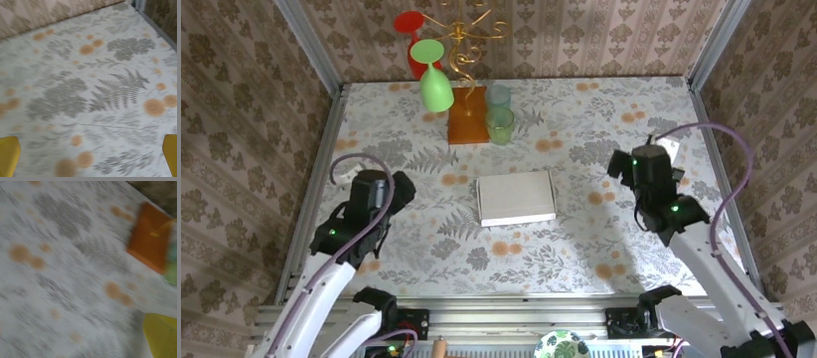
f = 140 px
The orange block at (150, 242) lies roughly 39.1 cm from the fingertips.
